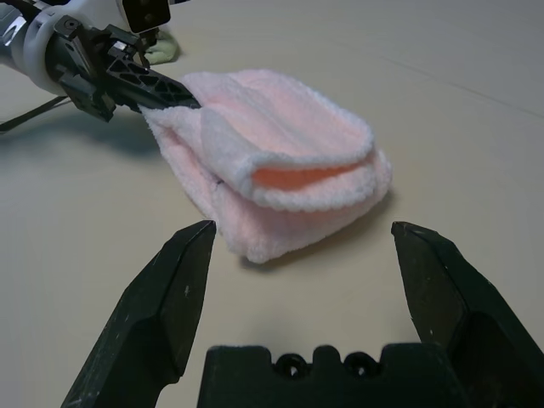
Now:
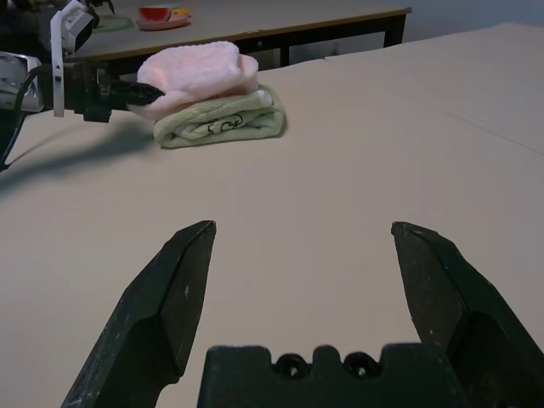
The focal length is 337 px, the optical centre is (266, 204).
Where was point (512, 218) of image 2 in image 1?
[394, 113]
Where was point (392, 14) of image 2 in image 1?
out of view
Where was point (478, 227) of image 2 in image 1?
[365, 122]
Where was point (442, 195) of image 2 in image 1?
[335, 98]
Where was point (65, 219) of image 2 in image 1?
out of view
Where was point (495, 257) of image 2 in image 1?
[378, 144]
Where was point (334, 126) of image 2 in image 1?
[233, 46]
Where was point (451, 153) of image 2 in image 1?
[344, 64]
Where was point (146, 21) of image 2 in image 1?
out of view
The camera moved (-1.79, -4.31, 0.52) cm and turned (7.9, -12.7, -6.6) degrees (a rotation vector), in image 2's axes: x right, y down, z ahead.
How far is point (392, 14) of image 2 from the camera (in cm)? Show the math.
In image 1: out of view, so can't triangulate
Depth ≈ 165.0 cm
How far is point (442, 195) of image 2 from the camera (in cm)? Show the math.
In image 1: (335, 98)
Lens distortion: small
Corrected for the turn = (335, 98) rotated by (-7.9, 12.7, 6.6) degrees = (424, 155)
Disparity in y = 155 - 195 = -40 px
Pixels from centre = 155 - 204 = -49 px
Depth = (focal length · move down - pixels from centre · move ahead) / disparity = (337 · (-4.31) - (-49) · 0.52) / (-40) = (-1452.47 - (-25.48)) / (-40) = -1426.99 / (-40) = 35.7 cm
